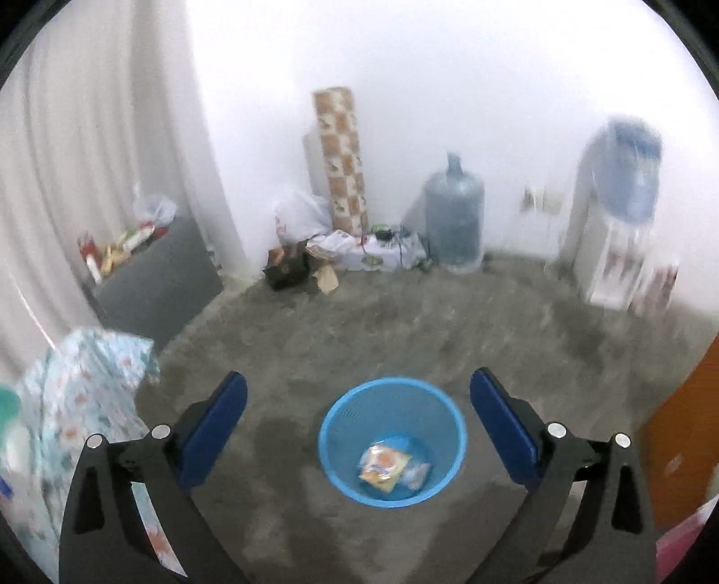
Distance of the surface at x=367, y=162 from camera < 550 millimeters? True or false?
False
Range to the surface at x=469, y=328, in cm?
86.3 centimeters
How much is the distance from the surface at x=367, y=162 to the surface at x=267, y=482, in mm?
1318 millimeters
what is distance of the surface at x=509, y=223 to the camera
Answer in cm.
109.0 centimeters
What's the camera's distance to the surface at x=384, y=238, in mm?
1207 millimeters
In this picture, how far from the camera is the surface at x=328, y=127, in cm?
101.5 centimeters
